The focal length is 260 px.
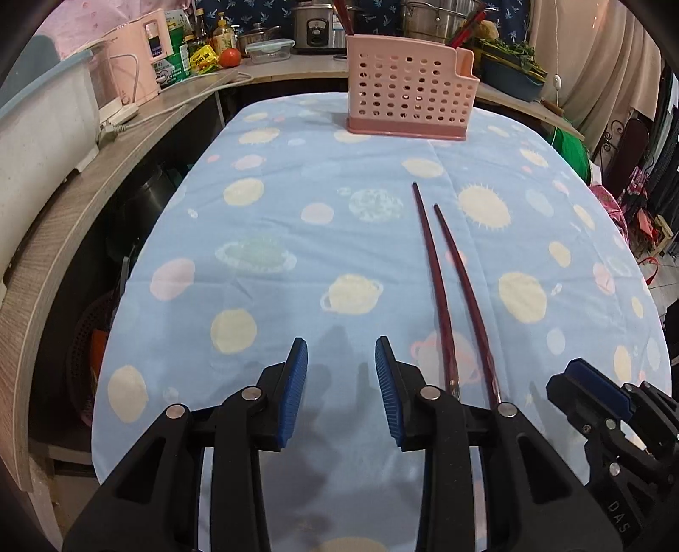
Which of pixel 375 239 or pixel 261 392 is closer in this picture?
pixel 261 392

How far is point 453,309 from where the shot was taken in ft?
0.581

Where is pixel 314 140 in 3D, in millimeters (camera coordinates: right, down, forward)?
(-34, -179, 314)

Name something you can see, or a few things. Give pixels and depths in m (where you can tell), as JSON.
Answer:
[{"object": "pink perforated utensil holder", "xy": [409, 91], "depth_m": 0.270}, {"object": "white appliance", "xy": [38, 123]}, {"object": "wooden counter", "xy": [106, 169]}, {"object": "pink kettle", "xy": [131, 59]}]

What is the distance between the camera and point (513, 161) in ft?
0.997

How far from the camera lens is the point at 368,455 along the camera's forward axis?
125 millimetres

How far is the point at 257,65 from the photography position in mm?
563

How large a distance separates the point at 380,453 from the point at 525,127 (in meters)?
0.690

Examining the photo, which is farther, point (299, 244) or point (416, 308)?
point (299, 244)

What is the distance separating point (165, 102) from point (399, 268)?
0.525 m

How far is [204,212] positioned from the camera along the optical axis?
0.781 ft

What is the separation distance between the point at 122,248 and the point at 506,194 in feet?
2.164

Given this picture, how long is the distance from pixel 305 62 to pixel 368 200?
61.1 centimetres

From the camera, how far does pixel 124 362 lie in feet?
0.484

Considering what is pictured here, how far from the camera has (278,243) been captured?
0.697 ft

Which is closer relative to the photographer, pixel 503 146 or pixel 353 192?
pixel 353 192

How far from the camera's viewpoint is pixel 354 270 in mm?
197

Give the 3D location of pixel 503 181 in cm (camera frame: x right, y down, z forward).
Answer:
(20.7, -11.8, 26.9)
